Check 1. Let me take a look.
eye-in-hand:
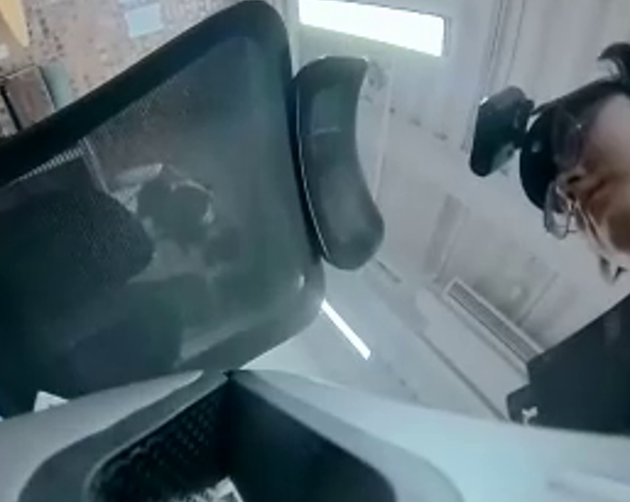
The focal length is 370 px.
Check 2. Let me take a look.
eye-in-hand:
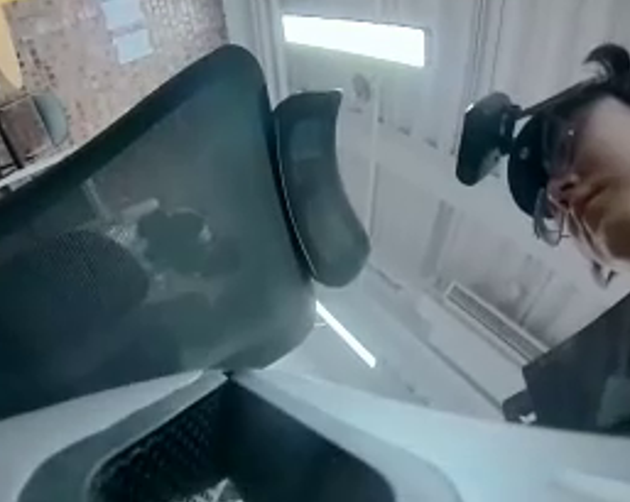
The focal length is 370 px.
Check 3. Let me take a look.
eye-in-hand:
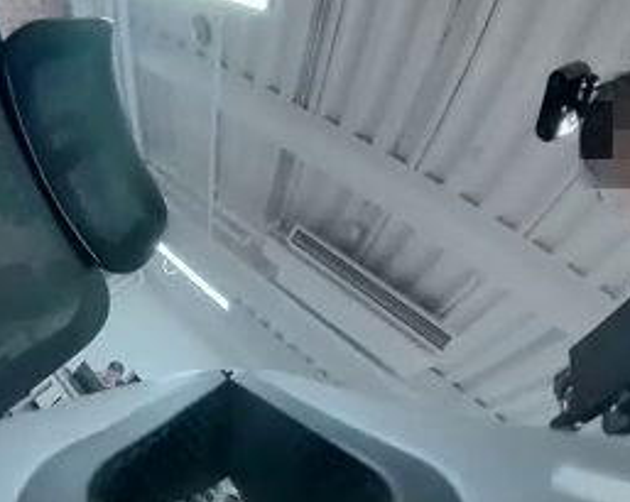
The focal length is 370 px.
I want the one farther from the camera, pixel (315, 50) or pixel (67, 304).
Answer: pixel (315, 50)
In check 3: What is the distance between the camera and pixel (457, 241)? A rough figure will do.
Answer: 2.1 metres
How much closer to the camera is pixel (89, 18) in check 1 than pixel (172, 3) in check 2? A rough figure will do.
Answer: 0.3 metres
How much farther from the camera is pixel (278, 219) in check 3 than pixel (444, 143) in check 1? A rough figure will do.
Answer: 0.6 metres
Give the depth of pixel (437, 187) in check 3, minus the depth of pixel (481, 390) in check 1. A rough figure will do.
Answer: -0.5 metres
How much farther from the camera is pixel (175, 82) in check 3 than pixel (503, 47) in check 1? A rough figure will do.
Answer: 0.5 metres
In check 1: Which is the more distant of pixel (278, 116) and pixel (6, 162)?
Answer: pixel (278, 116)
